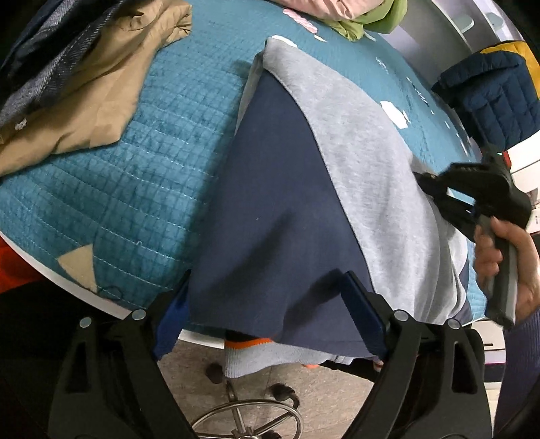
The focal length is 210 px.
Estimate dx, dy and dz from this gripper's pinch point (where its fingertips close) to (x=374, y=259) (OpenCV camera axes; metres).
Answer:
(0.078, -0.005, 0.007)

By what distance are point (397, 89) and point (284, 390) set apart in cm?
88.9

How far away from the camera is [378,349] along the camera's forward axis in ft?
0.209

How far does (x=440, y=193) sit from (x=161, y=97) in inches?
12.15

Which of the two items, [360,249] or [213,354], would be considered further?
[213,354]

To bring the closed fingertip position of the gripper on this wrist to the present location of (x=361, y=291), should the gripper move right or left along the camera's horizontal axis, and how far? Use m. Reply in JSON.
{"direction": "right", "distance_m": 0.046}

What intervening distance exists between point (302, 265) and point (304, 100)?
0.373 feet

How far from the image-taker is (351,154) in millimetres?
142

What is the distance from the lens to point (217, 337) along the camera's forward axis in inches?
4.32

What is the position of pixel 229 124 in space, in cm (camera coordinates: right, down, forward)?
(-3.0, -6.9, 13.9)

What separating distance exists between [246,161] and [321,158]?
5.2 cm

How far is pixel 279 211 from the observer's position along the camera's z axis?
0.379 ft

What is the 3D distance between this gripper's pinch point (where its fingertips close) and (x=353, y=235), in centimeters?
6.2

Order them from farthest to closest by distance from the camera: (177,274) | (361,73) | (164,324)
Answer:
(361,73), (177,274), (164,324)

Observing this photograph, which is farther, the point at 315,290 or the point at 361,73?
the point at 361,73

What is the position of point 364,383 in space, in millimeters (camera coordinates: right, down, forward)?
(419, 731, 629)

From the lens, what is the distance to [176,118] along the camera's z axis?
4.84 inches

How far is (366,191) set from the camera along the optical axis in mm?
142

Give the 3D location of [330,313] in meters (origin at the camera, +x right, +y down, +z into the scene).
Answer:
(0.038, 0.060, 0.116)

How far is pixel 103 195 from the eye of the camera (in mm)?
92

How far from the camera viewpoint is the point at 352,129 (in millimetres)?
145

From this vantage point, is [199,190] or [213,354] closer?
[199,190]

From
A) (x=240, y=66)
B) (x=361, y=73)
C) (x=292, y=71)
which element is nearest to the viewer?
(x=292, y=71)

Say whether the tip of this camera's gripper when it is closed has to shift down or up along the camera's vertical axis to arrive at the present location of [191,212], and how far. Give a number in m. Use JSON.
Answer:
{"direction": "up", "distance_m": 0.038}

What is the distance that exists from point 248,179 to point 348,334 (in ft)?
0.398

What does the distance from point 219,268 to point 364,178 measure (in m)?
0.119

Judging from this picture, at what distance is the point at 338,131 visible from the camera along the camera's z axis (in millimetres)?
140
